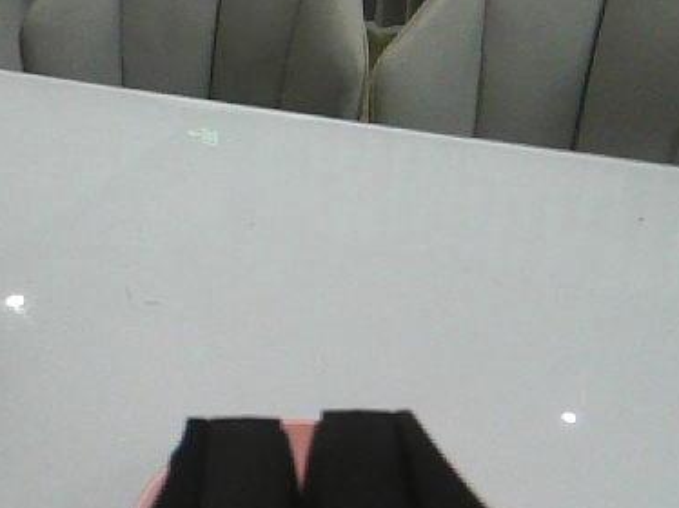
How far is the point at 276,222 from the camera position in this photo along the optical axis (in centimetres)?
69.9

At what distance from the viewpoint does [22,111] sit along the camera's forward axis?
894mm

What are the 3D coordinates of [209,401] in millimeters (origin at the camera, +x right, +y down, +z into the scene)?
(-73, 83, 497)

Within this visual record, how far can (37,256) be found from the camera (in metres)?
0.632

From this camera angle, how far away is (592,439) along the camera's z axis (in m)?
0.490

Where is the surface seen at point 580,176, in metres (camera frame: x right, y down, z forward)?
(0.213, -0.069, 0.805)

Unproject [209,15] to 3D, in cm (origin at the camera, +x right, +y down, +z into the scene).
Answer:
(-18.1, -33.3, 123.0)

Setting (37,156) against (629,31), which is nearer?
(37,156)

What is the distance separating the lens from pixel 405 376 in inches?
20.85

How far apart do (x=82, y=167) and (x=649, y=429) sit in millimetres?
512

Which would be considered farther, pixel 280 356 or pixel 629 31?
pixel 629 31

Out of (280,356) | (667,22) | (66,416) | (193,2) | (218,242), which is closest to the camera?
(66,416)

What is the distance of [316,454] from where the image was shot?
0.108m

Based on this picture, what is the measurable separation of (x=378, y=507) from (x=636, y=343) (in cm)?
51.2

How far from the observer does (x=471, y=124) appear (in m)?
1.133

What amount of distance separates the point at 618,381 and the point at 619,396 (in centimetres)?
1.4

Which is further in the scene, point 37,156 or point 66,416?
point 37,156

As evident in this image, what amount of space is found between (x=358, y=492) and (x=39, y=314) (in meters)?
0.504

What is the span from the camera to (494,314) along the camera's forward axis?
59.6 cm

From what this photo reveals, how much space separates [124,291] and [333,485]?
516mm

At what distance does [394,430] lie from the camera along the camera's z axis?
0.112m

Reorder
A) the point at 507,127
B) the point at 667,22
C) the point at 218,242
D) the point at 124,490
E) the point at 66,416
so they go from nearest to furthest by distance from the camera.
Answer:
1. the point at 124,490
2. the point at 66,416
3. the point at 218,242
4. the point at 667,22
5. the point at 507,127

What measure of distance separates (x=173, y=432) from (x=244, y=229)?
0.803ft
